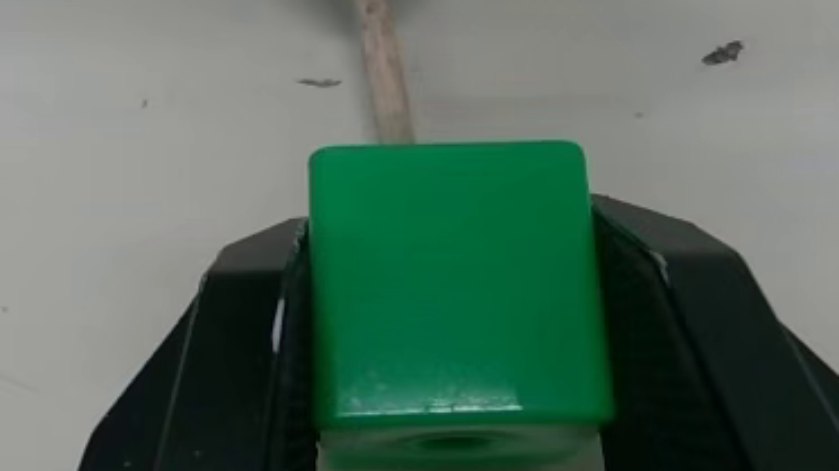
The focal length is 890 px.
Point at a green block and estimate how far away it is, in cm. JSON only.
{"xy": [456, 282], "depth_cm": 8.2}
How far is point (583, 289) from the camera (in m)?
0.082
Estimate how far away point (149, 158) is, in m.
0.114
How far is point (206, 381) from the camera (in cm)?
6.6
